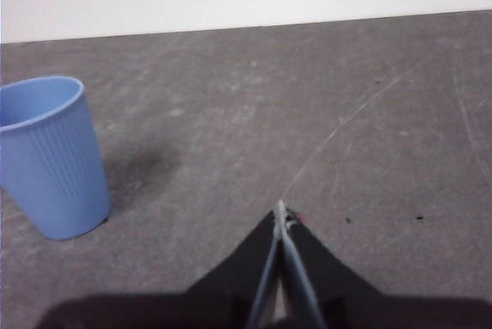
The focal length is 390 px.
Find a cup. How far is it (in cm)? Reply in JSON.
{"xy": [48, 156], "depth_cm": 25.4}
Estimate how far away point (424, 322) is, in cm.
5.4
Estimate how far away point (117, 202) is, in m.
0.335
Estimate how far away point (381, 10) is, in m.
0.700
